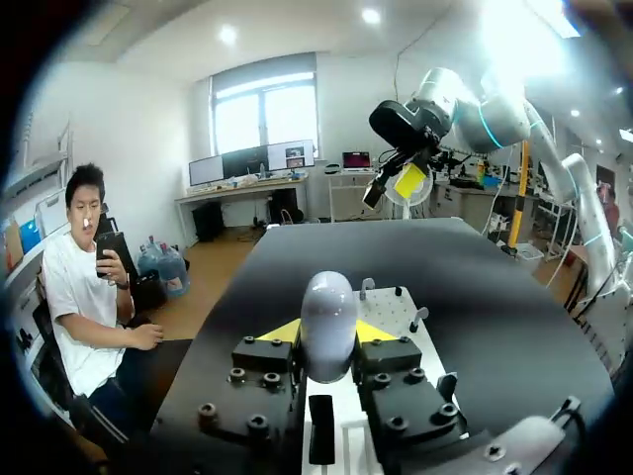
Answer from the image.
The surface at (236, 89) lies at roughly 226.9 centimetres from the camera.
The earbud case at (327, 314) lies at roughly 7.5 centimetres from the camera.
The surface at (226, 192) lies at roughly 203.1 centimetres from the camera.
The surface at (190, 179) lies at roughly 234.4 centimetres from the camera.
